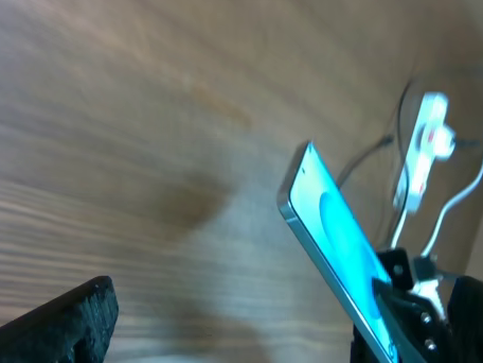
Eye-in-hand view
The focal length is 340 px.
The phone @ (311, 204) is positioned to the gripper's right.
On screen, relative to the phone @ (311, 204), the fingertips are lower.
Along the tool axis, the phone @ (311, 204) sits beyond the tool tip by 9 cm.
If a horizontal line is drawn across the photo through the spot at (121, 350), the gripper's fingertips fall above it.
